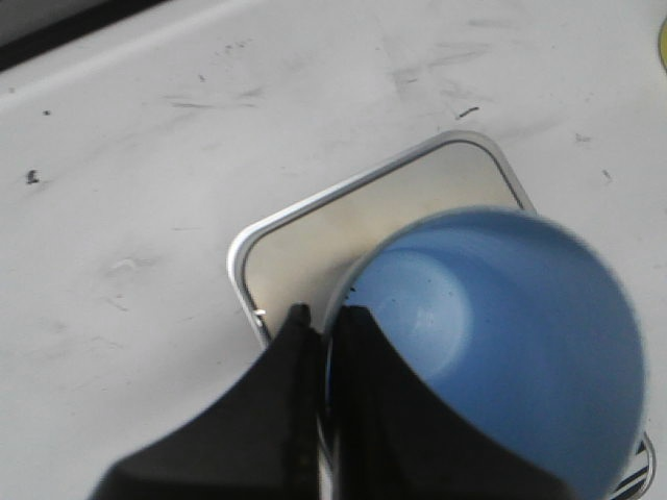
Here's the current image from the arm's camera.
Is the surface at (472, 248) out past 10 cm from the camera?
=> Yep.
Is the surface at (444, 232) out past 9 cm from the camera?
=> Yep.
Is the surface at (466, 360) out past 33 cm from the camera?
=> Nope.
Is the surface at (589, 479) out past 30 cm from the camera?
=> Nope.
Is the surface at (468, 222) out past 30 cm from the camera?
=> Nope.
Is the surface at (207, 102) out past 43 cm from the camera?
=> Nope.
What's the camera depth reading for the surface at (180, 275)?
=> It's 26.5 cm away.
